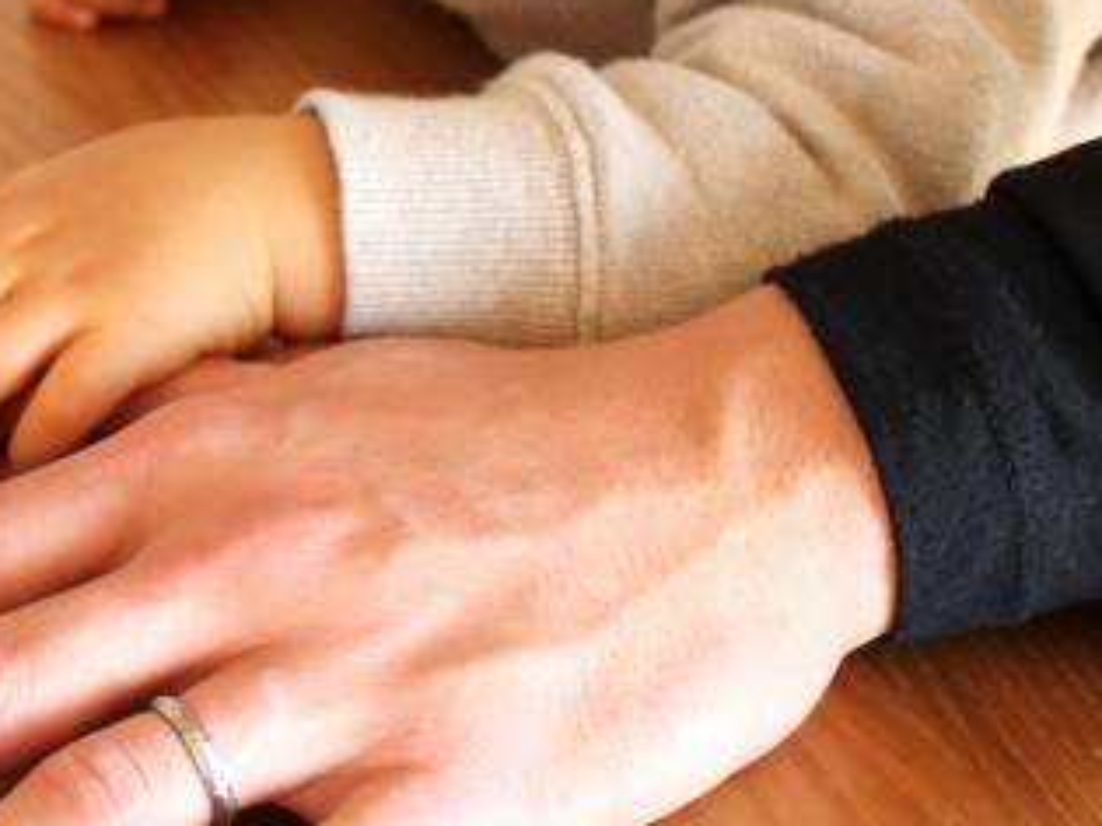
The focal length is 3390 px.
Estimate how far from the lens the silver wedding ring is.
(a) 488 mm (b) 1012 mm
a

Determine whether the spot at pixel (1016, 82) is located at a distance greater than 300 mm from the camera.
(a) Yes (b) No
a

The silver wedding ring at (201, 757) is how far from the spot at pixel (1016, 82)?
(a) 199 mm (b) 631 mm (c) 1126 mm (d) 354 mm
a

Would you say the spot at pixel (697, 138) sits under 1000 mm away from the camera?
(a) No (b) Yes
b

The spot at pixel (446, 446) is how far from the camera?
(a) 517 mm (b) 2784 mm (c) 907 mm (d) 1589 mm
a

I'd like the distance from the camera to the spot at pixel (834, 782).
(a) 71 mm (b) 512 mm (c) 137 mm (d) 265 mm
b

